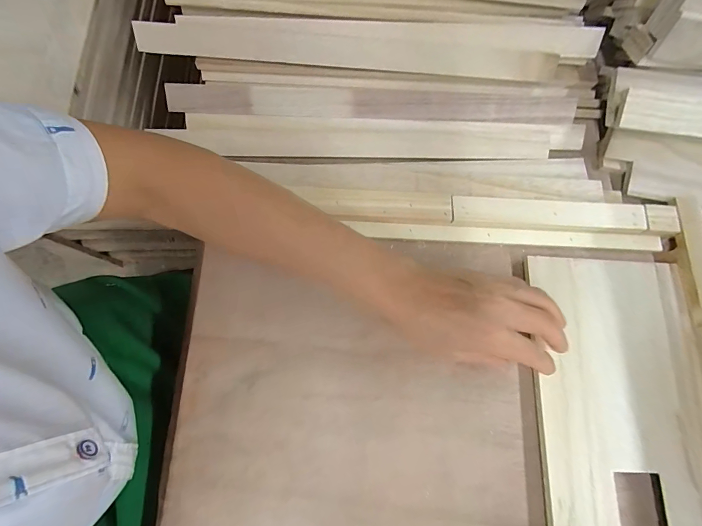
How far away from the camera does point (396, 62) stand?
353 mm

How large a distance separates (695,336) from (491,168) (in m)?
0.241

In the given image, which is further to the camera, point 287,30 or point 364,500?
point 287,30

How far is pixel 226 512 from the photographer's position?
0.938ft

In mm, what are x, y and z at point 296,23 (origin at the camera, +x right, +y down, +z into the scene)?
(-53, -237, 343)

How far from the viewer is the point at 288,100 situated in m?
0.356

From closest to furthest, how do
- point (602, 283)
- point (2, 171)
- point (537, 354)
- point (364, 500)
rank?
point (2, 171)
point (537, 354)
point (364, 500)
point (602, 283)

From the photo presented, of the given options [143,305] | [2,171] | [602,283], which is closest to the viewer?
[2,171]

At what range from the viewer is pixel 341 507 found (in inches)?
11.41

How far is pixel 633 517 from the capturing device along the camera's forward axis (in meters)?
0.293

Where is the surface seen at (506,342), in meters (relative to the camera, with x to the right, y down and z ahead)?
(0.114, 0.058, 0.253)

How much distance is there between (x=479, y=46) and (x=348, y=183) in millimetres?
192

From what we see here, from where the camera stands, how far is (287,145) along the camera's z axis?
361mm

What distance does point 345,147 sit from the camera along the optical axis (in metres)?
0.363

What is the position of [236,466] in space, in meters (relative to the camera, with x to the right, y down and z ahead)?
(-0.097, 0.173, 0.294)

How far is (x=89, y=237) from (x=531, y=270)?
934 mm

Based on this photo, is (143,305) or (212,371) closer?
(212,371)

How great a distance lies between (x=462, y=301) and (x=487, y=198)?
135 mm

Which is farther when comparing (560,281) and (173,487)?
(560,281)

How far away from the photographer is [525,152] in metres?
0.366

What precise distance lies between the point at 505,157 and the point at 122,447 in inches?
17.41

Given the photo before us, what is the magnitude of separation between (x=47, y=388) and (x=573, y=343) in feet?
1.352

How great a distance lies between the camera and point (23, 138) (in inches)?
7.34
